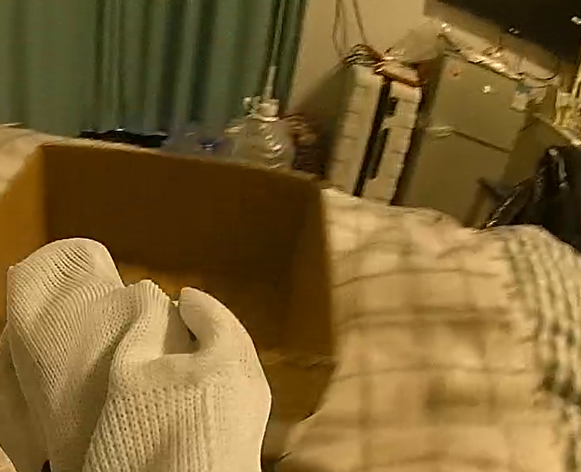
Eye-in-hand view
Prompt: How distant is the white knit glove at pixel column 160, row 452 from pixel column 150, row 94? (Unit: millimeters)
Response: 2532

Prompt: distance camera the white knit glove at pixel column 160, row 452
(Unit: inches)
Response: 3.1

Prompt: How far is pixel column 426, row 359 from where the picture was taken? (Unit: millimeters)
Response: 370

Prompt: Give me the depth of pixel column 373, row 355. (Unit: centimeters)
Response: 38.3

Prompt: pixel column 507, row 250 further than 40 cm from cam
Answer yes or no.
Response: Yes.

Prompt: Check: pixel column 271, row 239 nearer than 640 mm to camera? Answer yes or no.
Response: Yes.

